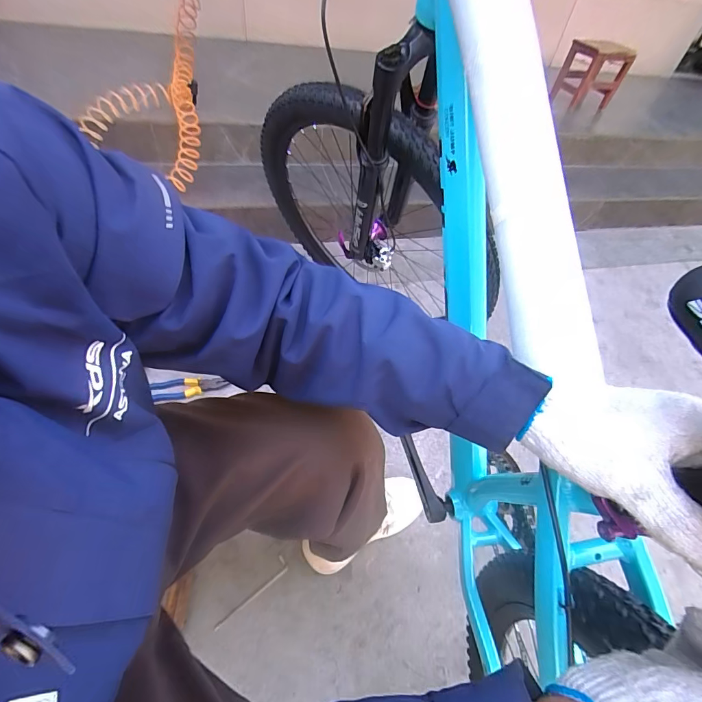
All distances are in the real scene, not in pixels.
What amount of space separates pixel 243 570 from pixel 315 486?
503mm

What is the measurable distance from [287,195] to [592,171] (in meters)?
1.336

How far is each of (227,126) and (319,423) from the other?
1.398m

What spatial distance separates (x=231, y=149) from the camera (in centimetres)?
149.7

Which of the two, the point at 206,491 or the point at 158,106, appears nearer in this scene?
the point at 206,491

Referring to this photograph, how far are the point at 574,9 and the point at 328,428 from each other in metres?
2.505

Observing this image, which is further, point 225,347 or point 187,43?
point 187,43

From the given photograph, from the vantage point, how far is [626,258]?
150.5 cm

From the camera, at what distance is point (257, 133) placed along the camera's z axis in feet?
4.711

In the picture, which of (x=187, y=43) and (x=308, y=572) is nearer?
(x=308, y=572)

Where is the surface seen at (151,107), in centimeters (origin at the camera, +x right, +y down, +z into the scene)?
(-70.2, -85.3, 138.0)

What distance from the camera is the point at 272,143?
3.103ft

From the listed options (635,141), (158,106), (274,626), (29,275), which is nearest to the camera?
(29,275)

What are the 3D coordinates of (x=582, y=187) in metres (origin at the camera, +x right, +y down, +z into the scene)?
(0.983, -0.695, 1.670)

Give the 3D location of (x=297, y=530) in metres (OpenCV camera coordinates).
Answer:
(-0.064, 0.212, 0.464)

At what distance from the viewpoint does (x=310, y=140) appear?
853 mm

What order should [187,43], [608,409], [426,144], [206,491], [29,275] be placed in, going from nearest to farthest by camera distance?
[29,275]
[608,409]
[206,491]
[426,144]
[187,43]

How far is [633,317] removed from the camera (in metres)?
1.394

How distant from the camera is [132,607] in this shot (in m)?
0.231

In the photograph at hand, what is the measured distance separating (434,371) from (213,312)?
0.169m

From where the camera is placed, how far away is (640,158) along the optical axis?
1.612m

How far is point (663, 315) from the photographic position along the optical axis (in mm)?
1319

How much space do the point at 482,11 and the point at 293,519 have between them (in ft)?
1.811
